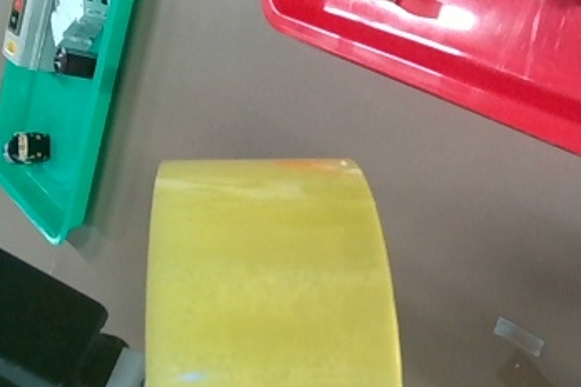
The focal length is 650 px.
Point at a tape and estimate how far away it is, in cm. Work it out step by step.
Pixel: (266, 352)
Edges: (147, 381), (399, 379)
Size in pixels = √((399 - 147)² + (381 - 379)²) = 252 px
Real size ≈ 4.9 cm
Depth = focal length · real size / size in pixels = 650 · 4.9 / 252 = 12.6 cm
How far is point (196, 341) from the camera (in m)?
0.13
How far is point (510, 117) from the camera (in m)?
0.36
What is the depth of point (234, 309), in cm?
13.0
